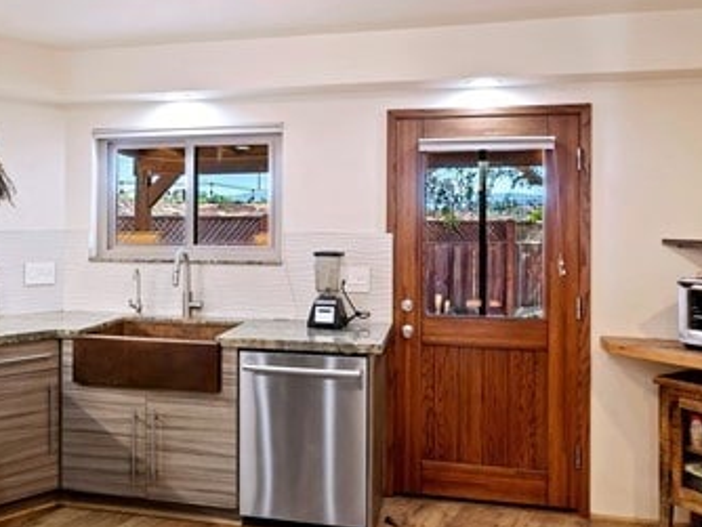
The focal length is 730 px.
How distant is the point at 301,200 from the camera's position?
3.96m

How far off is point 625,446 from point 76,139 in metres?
3.31

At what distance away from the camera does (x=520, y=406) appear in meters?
3.89

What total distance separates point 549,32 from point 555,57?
12 centimetres

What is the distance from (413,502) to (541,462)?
26.2 inches

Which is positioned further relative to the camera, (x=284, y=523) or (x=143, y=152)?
(x=143, y=152)

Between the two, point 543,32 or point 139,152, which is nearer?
point 543,32

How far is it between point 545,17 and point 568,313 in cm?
143

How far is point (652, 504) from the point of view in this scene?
12.5 ft

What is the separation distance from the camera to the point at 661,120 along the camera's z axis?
145 inches

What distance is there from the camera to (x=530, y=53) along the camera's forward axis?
3494 mm

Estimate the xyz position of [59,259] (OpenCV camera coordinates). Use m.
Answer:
(-1.68, -0.02, 4.07)

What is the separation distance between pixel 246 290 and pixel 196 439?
90 centimetres

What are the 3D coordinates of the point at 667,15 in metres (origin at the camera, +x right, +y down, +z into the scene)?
(1.39, -1.11, 3.40)

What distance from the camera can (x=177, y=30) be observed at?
137 inches

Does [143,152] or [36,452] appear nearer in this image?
[36,452]

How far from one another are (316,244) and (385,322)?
1.79ft

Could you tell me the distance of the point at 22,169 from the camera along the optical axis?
154 inches

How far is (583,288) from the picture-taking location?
3.79 metres

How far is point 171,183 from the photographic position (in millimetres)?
4152

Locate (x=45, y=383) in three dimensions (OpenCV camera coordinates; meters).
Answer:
(-1.46, 0.57, 3.41)
